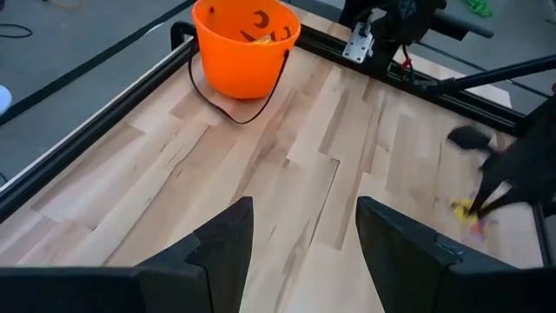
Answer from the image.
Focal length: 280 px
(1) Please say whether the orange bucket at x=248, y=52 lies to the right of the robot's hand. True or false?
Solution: false
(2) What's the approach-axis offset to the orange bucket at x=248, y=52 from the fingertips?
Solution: 36.8 centimeters
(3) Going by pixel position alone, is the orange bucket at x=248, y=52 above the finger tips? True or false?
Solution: true
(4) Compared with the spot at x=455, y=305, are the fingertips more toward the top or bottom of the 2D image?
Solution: top
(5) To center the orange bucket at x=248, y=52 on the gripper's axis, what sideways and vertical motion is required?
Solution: 6.2 centimeters left, 6.2 centimeters up
